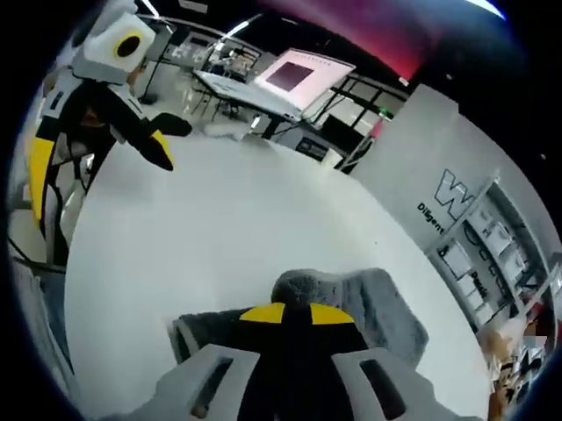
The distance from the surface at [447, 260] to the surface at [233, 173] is 2601 mm.
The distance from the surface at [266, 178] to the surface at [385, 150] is 2965 mm.
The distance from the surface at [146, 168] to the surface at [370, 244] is 508 mm.
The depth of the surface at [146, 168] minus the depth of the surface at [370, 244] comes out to -249 mm.
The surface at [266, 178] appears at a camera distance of 392 mm.
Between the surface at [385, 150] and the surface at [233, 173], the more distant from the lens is the surface at [385, 150].
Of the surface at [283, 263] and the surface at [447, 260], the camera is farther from the surface at [447, 260].
